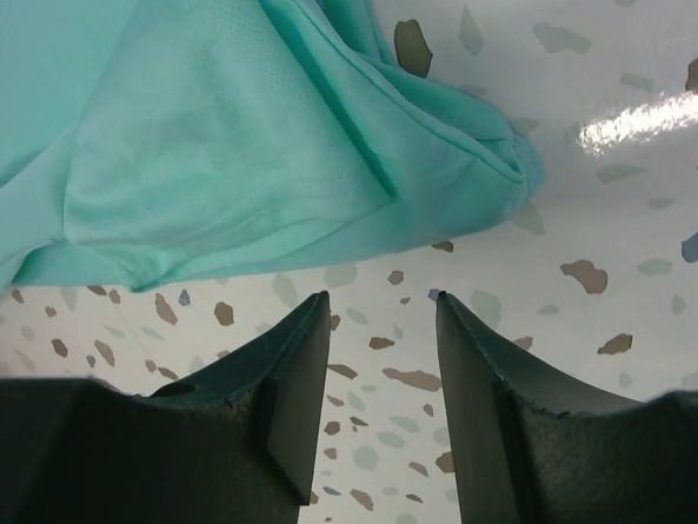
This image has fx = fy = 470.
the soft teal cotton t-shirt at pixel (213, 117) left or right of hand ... Left.
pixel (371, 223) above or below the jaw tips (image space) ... Above.
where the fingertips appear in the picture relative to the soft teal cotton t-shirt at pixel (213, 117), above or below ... Below.
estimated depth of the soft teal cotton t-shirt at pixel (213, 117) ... 156 mm.
